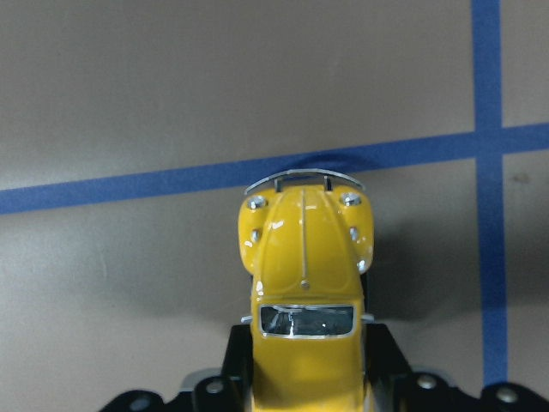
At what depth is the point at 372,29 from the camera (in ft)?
0.484

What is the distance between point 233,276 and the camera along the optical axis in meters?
0.168

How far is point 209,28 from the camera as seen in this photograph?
0.151 meters

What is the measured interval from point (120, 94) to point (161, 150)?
0.088 ft

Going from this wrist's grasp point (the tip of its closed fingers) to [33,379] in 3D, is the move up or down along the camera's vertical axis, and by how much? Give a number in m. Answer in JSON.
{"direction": "down", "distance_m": 0.022}

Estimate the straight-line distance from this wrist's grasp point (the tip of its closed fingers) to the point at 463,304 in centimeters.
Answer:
6.7

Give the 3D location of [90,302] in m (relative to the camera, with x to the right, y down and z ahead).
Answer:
(-0.082, 0.042, 0.174)

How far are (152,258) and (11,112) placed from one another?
0.269ft

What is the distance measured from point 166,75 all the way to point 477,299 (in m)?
0.154

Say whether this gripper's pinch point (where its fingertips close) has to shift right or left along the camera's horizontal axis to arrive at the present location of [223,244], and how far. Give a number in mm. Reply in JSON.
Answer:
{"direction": "left", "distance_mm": 35}

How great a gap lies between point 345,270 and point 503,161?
80 millimetres

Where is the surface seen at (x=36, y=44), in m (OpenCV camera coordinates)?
(-0.094, -0.064, 0.155)

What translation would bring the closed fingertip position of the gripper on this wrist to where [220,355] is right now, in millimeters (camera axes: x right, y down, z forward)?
(-37, 8, 15)

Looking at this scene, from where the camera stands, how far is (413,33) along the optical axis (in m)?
0.147

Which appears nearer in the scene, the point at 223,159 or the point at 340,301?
the point at 340,301

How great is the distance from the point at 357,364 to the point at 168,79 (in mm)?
124

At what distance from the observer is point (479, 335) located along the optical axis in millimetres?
167

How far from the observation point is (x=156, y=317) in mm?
174

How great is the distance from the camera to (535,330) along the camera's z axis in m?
0.165

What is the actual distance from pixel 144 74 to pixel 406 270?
0.131m

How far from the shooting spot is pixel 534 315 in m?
0.164

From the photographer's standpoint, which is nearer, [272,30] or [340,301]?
[340,301]

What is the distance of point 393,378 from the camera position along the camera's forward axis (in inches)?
4.65

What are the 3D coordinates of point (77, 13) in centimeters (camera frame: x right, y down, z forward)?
(-7.6, -7.5, 15.2)
